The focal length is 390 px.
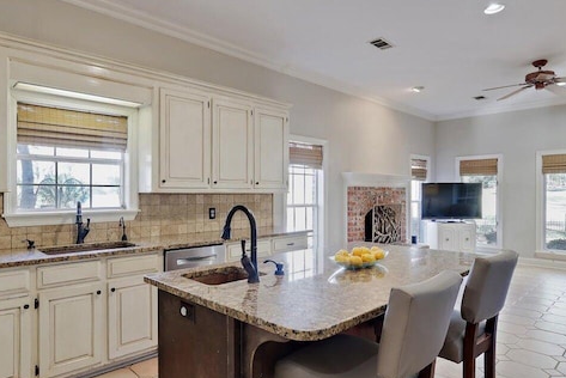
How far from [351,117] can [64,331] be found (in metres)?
4.78

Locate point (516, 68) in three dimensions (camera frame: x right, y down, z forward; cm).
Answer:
(298, -153, 525)

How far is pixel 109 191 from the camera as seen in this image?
3.49m

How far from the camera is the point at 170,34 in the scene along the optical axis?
3.81 m

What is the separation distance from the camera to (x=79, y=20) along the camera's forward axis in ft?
10.6

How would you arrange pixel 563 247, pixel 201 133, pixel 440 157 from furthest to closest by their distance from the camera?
pixel 440 157 > pixel 563 247 > pixel 201 133

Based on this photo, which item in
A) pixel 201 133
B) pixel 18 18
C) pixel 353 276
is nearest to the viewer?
pixel 353 276

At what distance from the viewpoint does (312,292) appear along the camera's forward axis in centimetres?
170

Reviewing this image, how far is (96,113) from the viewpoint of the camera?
3351 millimetres

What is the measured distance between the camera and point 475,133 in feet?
26.0

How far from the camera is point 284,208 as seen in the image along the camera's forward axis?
497 cm

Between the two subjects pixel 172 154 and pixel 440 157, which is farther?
pixel 440 157

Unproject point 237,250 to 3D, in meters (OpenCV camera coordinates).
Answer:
(-0.44, 0.59, 3.72)

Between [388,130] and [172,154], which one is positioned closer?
[172,154]

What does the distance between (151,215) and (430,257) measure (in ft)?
8.01

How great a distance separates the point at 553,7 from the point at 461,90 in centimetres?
274

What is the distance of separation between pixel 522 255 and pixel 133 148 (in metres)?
6.91

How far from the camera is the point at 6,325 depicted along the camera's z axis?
2.32 m

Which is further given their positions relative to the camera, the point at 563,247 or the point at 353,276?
the point at 563,247

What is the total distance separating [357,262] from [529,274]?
565cm

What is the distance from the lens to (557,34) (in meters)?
4.18

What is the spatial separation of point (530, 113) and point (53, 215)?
25.2ft

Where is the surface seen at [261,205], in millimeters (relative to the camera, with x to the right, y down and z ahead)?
(-262, 199, 4676)
